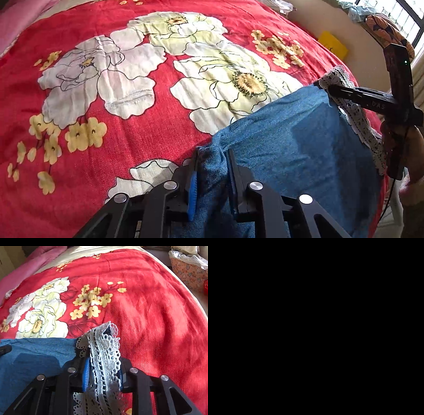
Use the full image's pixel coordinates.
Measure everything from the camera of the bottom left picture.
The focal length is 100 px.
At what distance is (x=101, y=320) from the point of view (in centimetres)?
15.6

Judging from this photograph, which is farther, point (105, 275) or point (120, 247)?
point (120, 247)

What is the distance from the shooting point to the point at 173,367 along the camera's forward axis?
9.6 cm

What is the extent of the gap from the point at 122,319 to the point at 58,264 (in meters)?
0.628

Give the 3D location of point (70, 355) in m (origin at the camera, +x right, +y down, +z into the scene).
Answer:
(-0.044, 0.033, 0.127)

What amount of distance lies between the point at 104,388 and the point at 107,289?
172mm

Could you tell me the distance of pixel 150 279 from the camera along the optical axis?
0.181 metres

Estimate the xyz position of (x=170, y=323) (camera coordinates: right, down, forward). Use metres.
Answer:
(0.090, -0.008, 0.118)

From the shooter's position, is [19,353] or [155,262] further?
[155,262]

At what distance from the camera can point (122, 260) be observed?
28.5 cm

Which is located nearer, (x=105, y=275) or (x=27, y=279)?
(x=105, y=275)

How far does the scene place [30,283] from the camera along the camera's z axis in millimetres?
393

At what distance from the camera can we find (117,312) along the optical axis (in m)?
0.152

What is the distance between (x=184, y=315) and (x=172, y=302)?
0.093ft

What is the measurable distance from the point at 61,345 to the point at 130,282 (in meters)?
0.173

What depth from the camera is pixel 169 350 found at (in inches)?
4.16

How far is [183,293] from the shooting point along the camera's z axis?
14.6cm
